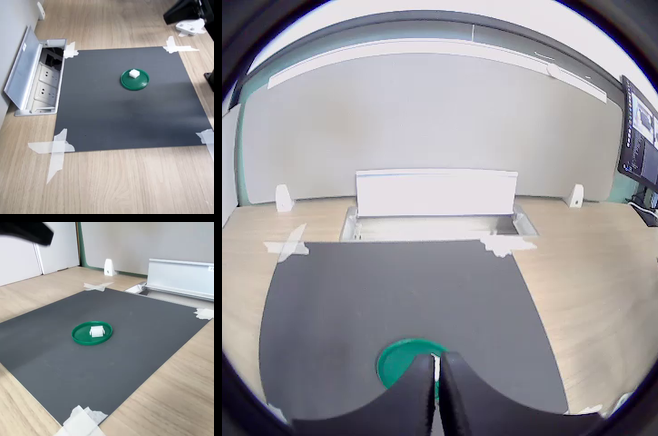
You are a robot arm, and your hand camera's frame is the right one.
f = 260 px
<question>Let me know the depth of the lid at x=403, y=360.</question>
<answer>About 236 millimeters</answer>
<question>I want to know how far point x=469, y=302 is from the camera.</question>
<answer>About 317 millimeters</answer>
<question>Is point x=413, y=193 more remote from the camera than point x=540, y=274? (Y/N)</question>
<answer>Y</answer>
